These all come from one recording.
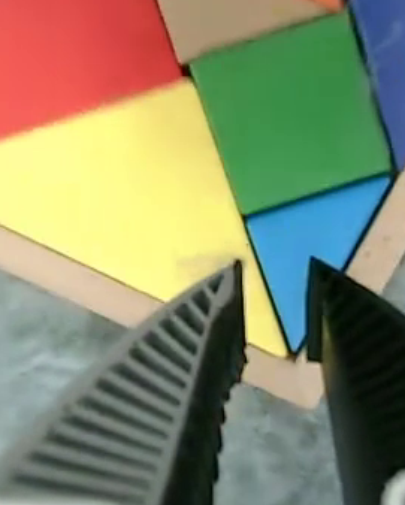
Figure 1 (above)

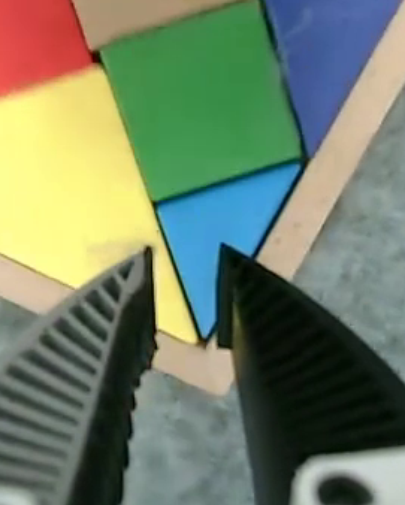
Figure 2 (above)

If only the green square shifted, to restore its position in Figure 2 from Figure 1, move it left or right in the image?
left
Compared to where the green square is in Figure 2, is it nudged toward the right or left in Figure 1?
right
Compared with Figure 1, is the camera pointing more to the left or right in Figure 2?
right
